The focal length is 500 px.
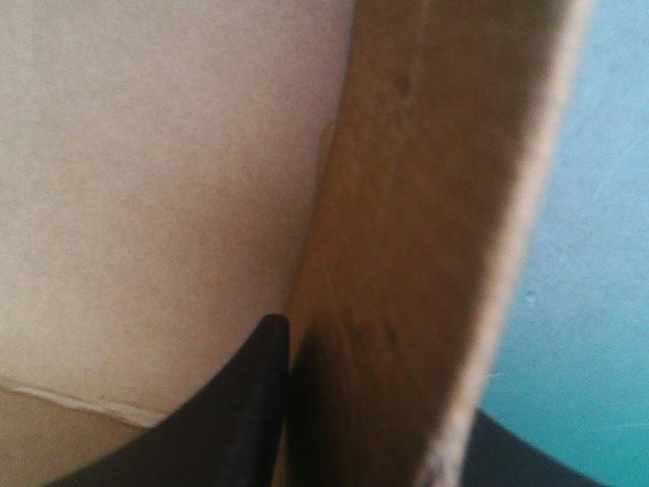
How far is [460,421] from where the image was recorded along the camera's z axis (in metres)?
0.076

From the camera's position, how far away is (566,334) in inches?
6.47

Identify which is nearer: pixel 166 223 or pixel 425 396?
pixel 425 396

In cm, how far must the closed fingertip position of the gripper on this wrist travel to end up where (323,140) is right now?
6.2

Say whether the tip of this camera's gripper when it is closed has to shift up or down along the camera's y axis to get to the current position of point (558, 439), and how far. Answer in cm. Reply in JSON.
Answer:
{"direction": "down", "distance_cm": 4.4}

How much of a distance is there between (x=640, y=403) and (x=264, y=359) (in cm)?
14.4

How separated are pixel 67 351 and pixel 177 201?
0.216ft

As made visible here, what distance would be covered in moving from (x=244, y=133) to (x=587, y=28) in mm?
101

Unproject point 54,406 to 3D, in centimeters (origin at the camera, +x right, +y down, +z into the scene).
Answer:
(-9.3, 6.4, 17.4)

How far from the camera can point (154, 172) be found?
0.152 metres

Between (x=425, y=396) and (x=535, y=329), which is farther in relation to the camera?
(x=535, y=329)

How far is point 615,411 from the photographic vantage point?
171 mm

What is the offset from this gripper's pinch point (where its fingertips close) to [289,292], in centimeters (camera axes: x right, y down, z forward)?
(-1.2, -0.9, 3.9)

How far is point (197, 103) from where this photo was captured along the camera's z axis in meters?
0.147

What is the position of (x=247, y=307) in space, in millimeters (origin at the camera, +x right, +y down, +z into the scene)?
(-25, 29, 163)

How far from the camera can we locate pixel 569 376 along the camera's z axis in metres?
0.169

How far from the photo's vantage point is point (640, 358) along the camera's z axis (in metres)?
0.166

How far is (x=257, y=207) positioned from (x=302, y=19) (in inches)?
2.20

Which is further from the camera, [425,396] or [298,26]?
[298,26]

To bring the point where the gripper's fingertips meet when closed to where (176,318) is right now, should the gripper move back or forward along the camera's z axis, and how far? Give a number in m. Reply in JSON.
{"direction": "forward", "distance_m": 0.042}

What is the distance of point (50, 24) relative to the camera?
5.58 inches

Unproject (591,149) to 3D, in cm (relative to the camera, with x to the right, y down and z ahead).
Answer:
(7.9, -2.1, 14.9)

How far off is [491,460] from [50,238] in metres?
0.144

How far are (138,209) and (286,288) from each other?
5.2cm

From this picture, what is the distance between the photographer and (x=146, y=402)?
17.3 cm
